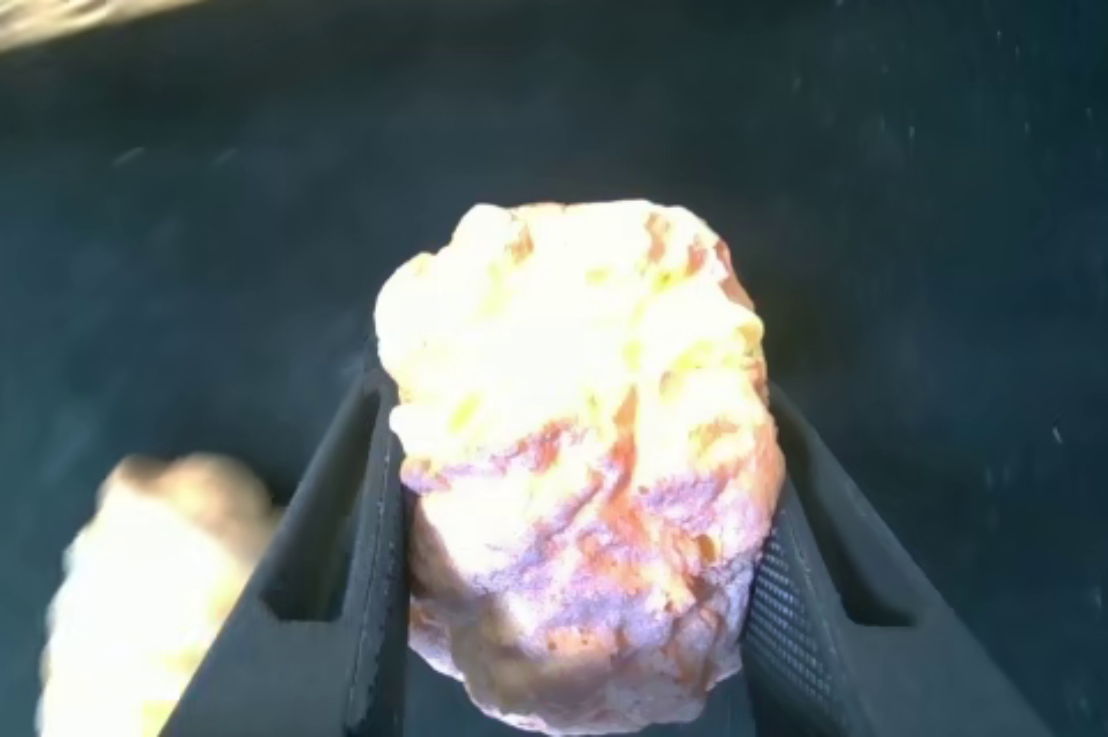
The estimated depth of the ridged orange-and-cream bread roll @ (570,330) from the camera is 9 cm.
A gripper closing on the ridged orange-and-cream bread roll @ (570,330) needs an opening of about 4 cm.
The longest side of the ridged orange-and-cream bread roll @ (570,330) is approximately 7 cm.
